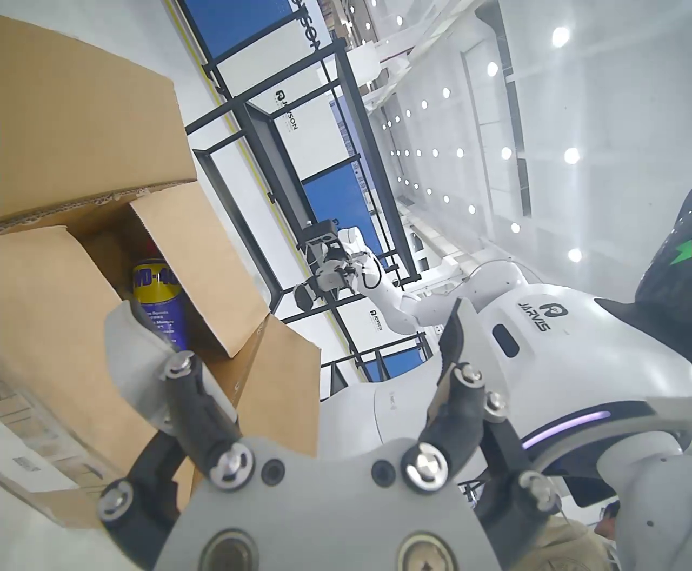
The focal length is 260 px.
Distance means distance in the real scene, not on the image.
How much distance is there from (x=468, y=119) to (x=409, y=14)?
2.352m

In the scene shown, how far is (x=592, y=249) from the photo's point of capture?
4.058 meters

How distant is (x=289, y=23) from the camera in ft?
7.110

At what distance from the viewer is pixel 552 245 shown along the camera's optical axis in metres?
4.771

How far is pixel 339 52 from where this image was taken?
0.688 meters

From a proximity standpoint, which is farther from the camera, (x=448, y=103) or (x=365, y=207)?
(x=448, y=103)

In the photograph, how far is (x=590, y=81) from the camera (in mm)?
3056

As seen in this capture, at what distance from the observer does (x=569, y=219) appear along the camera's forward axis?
4.255 metres

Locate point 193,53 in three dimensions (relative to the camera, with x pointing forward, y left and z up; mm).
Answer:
(2179, 1244, 2140)

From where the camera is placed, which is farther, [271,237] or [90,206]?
[271,237]

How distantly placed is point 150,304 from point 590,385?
21.99 inches

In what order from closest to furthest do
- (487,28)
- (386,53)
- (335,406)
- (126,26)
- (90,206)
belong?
(90,206), (335,406), (126,26), (487,28), (386,53)

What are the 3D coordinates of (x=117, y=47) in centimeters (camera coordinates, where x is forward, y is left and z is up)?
(137.0, 127.3, 144.5)

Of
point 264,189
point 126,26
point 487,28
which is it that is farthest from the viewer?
point 487,28

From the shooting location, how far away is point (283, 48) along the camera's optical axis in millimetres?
2260

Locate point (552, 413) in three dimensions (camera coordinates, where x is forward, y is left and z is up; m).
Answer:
(0.307, -0.278, -0.154)

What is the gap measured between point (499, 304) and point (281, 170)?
85.8 cm

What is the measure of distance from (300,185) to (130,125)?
996 millimetres

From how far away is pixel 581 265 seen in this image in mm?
4355

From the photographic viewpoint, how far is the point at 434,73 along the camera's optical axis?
543.5 cm

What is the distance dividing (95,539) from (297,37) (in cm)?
323.2

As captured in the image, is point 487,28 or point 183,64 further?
point 487,28

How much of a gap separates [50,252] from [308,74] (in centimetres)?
299.6
